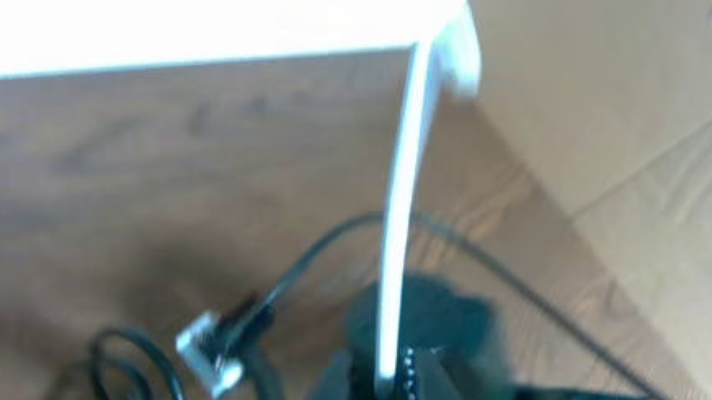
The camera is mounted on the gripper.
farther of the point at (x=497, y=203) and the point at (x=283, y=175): the point at (x=497, y=203)
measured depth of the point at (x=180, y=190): 51.2 centimeters
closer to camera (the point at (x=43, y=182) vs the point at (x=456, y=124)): the point at (x=43, y=182)
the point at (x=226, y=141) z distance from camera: 57.7 centimeters
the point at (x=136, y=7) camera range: 50.3 centimeters
